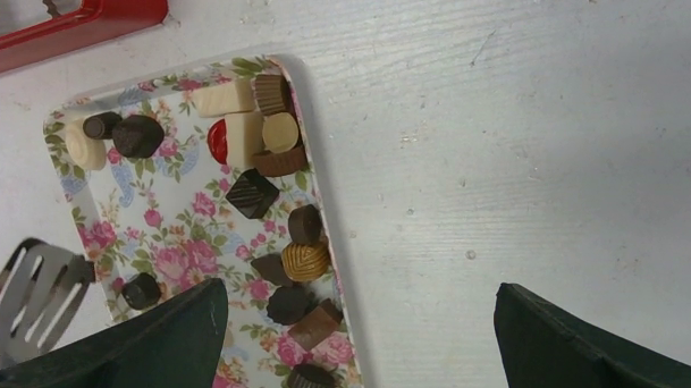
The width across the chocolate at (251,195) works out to 27 mm.
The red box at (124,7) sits 285 mm from the camera.
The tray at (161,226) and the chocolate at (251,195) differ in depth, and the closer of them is the chocolate.
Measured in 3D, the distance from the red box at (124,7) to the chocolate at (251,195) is 132 mm.
